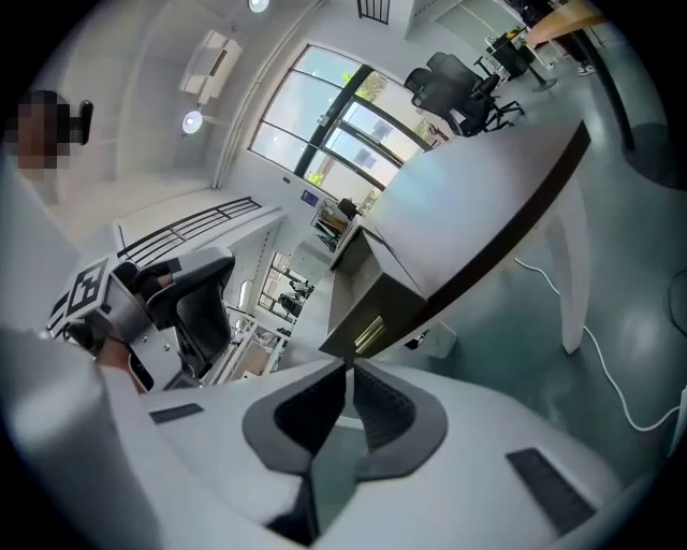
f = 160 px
the point at (312,189) depth estimate: 402 centimeters
the point at (287,191) distance from lens: 411 centimeters
range the point at (378,163) to the point at (287,191): 262 centimeters
camera-to-point at (378,163) distance: 374 centimeters
nearest to cam (the point at (237,353)|the point at (344,208)): the point at (237,353)
straight-line distance the point at (323,222) to the point at (344,208): 65 centimeters
the point at (301,237) observed depth: 485 centimeters
depth to the point at (323,222): 409 centimeters
